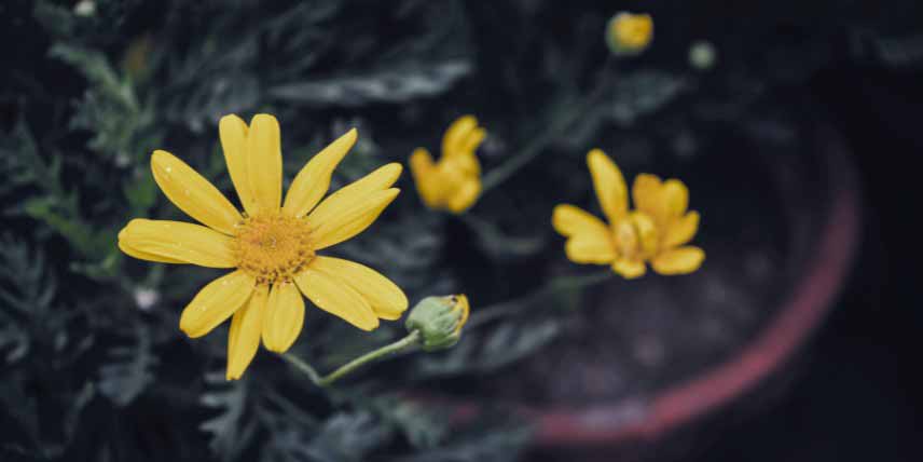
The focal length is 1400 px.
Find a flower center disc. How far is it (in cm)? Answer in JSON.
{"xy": [273, 247], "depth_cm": 25.5}
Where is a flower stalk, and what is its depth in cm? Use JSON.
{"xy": [354, 363], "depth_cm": 24.2}
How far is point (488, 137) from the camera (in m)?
0.337
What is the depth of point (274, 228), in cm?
25.8
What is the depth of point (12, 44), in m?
0.297
